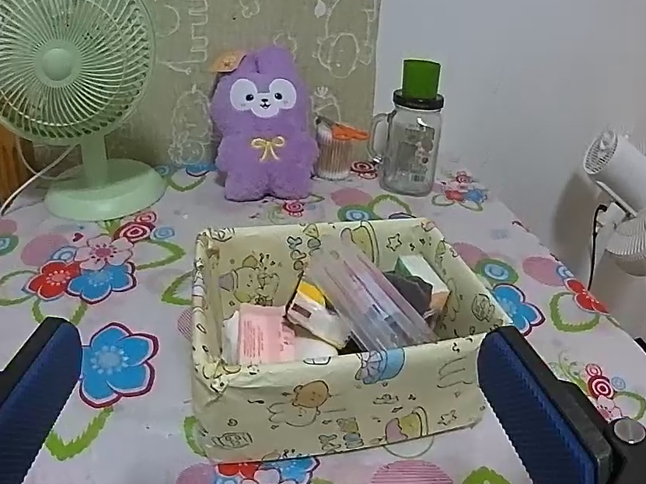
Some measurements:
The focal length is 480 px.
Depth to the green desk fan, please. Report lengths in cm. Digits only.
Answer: 44.7
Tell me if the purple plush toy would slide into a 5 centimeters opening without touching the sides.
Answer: nope
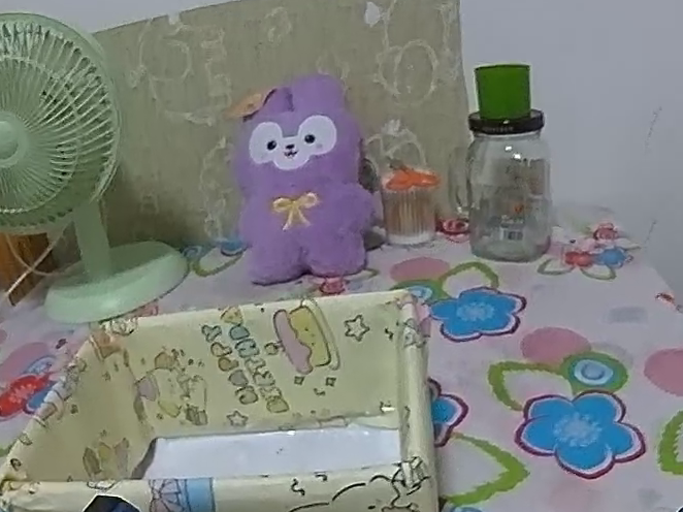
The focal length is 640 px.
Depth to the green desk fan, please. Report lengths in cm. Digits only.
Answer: 45.6
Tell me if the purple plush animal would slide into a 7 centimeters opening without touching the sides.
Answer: nope
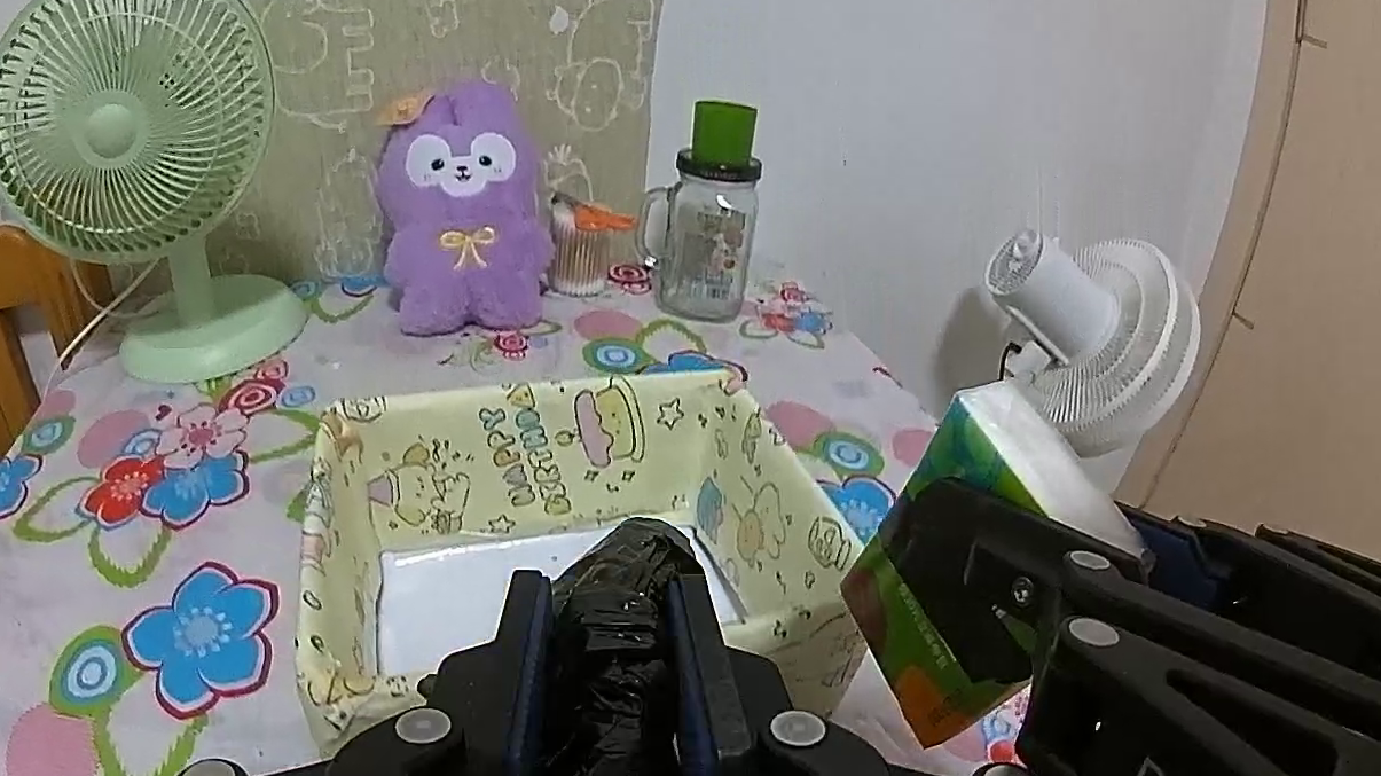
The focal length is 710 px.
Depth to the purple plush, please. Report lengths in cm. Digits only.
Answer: 54.1
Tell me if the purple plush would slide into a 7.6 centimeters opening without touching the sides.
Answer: nope
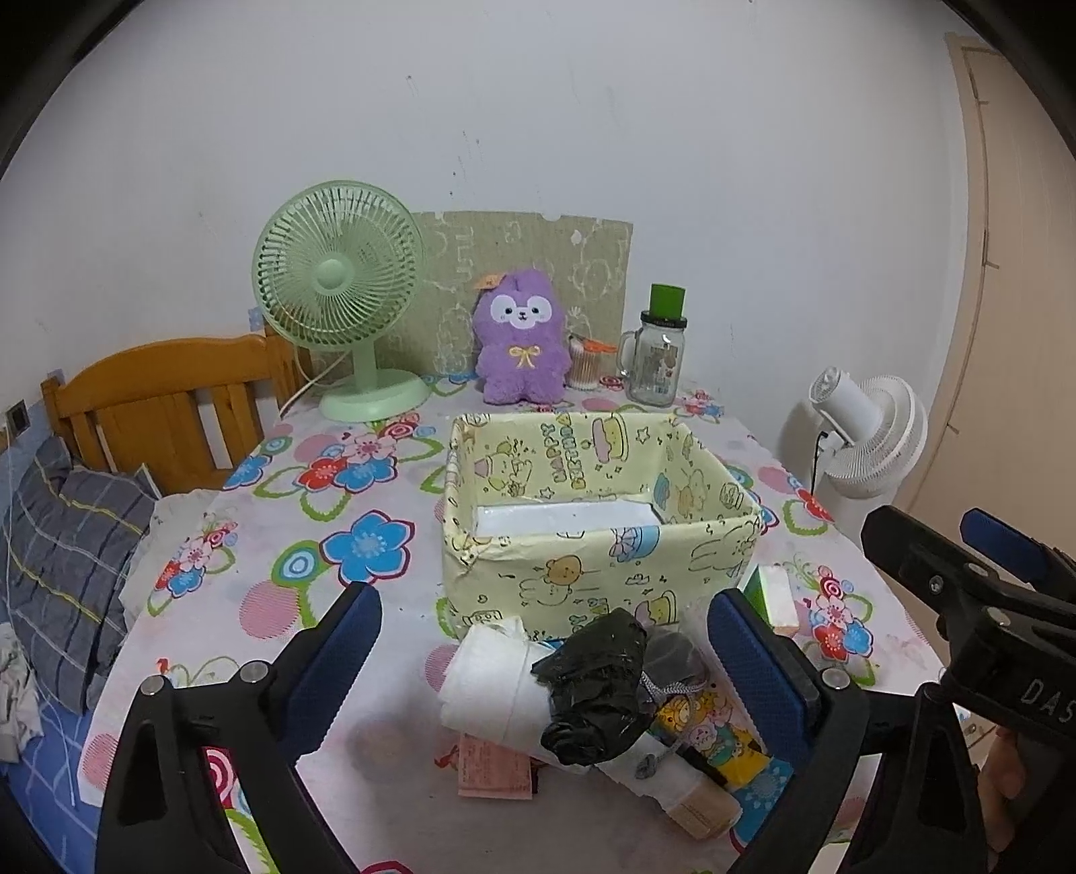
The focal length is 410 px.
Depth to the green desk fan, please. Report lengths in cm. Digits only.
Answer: 37.8
